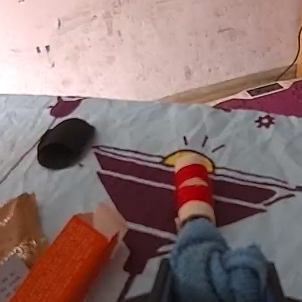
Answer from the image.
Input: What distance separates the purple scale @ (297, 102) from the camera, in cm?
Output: 139.2
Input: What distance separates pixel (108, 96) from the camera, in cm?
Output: 157.3
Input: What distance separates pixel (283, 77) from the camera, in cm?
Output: 174.6
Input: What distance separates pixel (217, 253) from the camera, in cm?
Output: 10.8
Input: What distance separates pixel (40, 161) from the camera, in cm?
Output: 28.9
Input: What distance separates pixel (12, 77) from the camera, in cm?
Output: 138.8
